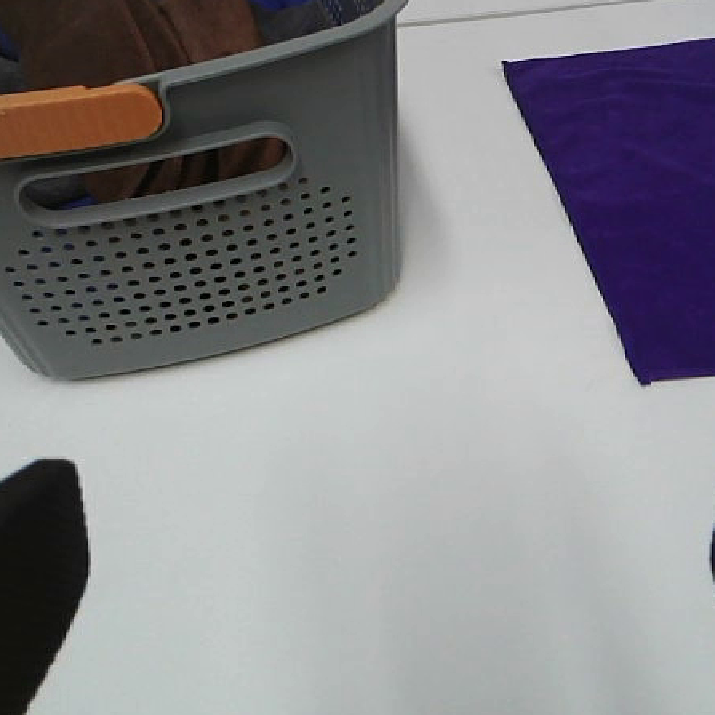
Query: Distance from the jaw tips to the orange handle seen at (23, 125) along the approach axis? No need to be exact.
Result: 8 inches
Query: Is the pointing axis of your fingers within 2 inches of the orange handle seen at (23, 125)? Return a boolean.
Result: false
